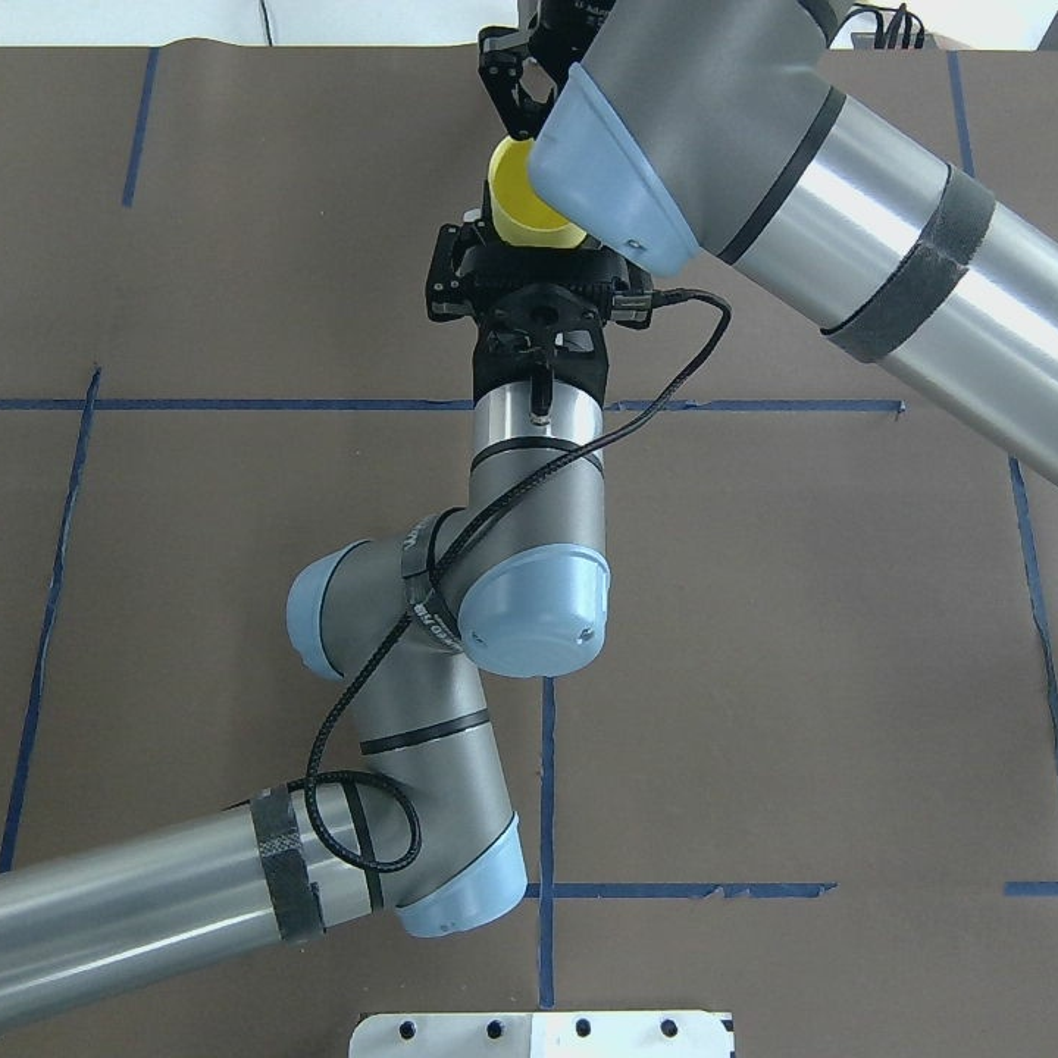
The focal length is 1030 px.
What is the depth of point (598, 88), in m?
0.369
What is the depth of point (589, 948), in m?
0.742
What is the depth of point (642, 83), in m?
0.362
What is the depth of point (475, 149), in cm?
99.2
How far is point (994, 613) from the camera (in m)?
0.832
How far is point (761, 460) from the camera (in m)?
0.888
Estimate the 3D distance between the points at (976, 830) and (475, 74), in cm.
82.8
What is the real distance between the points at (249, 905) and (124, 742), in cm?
32.9
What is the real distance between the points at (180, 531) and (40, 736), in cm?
19.0
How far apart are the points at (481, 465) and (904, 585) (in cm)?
43.6
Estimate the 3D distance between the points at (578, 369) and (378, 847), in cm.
27.8
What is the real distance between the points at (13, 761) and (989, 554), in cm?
79.3
